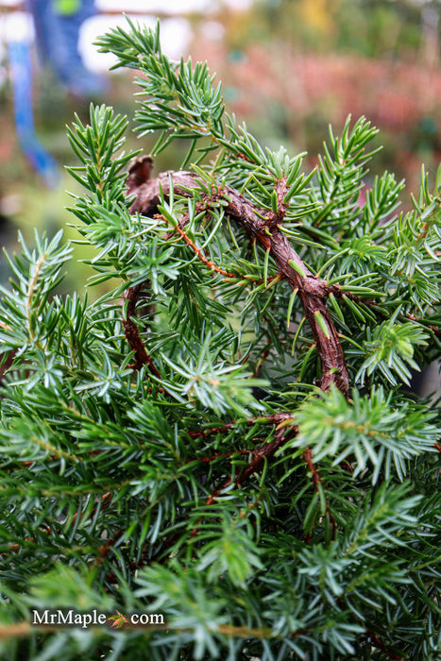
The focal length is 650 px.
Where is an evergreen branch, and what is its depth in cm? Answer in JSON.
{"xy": [278, 252], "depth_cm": 26.0}
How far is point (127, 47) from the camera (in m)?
0.265
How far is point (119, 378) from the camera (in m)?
0.252
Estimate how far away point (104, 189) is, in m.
0.255
